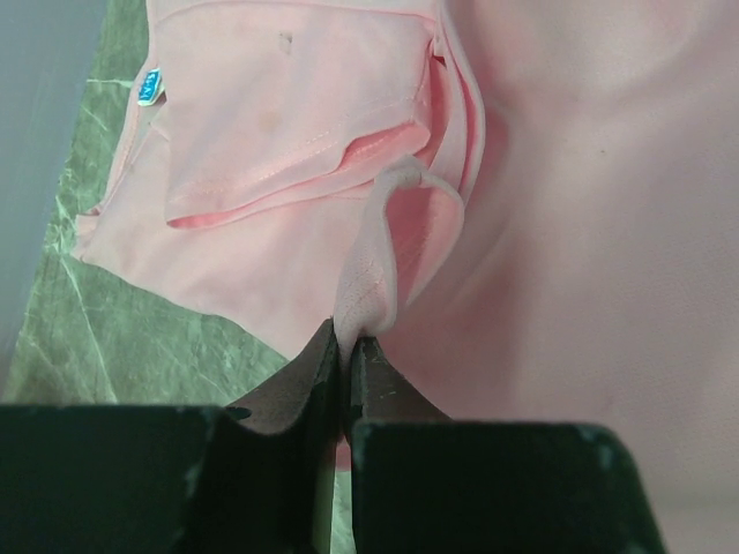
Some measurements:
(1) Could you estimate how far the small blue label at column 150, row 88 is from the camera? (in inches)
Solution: In this image, the depth of the small blue label at column 150, row 88 is roughly 10.9 in.
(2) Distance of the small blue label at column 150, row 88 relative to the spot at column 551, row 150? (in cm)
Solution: Taking depth into account, the spot at column 551, row 150 and the small blue label at column 150, row 88 are 24.0 cm apart.
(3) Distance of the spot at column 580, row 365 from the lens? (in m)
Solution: The distance from the camera to the spot at column 580, row 365 is 0.172 m.
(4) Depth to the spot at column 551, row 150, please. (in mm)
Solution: Seen from the camera, the spot at column 551, row 150 lies at a depth of 178 mm.
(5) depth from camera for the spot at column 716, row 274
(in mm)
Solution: The spot at column 716, row 274 lies at roughly 157 mm from the camera.
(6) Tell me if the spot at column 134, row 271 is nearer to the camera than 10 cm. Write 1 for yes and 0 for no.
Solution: 0
